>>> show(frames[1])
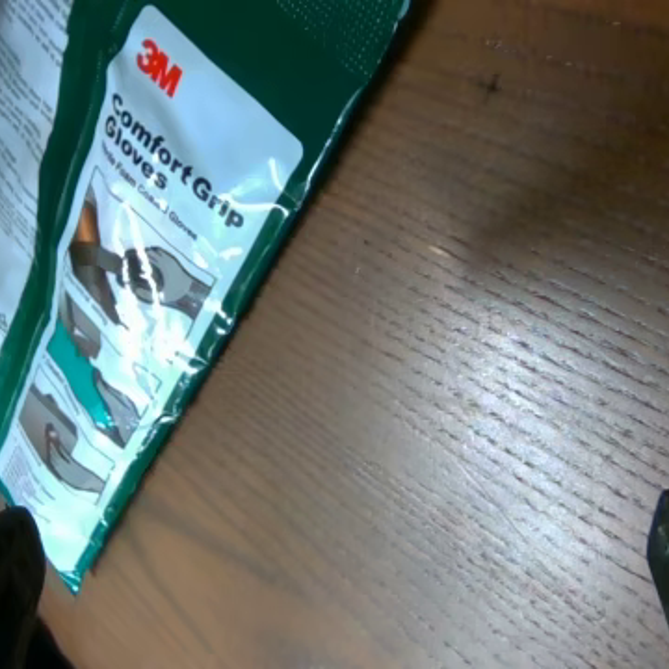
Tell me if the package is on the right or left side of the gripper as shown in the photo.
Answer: left
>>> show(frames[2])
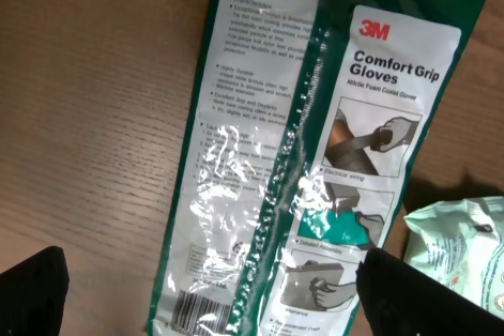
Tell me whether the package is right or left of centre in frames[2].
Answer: right
